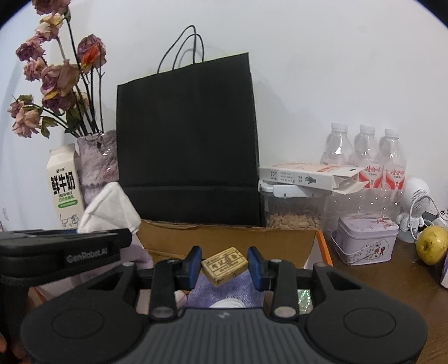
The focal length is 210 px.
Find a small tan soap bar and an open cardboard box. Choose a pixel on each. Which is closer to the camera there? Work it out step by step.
Small tan soap bar: at (225, 266), depth ~ 13.5 cm
Open cardboard box: at (224, 237), depth ~ 31.1 cm
Comparison: 13.5 < 31.1
Closer: small tan soap bar
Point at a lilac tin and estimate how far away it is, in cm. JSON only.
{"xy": [363, 240], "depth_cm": 26.7}
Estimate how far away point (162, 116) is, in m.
0.30
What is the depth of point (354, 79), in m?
0.30
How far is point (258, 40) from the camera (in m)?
0.32
